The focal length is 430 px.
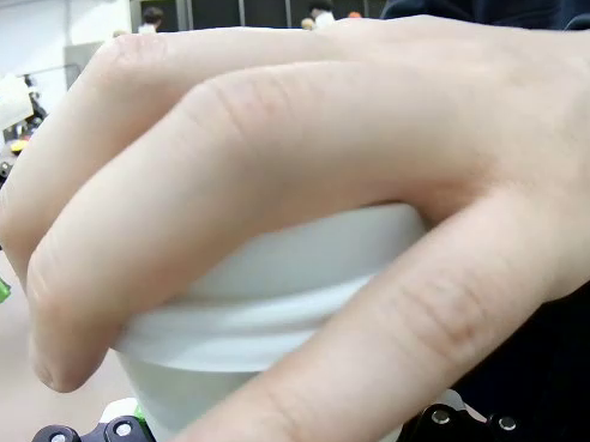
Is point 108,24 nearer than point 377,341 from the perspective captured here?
No

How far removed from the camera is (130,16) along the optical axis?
5527mm

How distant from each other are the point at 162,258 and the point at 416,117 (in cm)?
4.6

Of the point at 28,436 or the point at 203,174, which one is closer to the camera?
the point at 203,174

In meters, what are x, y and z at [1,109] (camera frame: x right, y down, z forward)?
(-0.230, -0.093, 0.285)

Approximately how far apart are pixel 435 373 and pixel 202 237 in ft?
0.135

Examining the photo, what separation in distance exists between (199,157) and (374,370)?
0.040 metres

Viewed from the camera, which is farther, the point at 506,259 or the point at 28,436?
the point at 28,436

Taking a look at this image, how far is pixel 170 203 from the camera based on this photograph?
0.062 meters

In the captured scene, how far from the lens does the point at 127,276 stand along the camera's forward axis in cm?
6.4

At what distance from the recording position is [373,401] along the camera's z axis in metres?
0.060

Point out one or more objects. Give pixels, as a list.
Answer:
- cup [276, 310]

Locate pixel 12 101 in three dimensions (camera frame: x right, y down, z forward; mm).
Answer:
(-226, -101, 294)

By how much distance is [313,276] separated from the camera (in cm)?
7.0

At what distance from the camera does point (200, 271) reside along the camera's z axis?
6.7 centimetres

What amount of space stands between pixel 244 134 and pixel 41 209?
0.046 meters

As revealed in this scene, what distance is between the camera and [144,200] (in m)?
0.062

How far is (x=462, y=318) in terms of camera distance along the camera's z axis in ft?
0.204
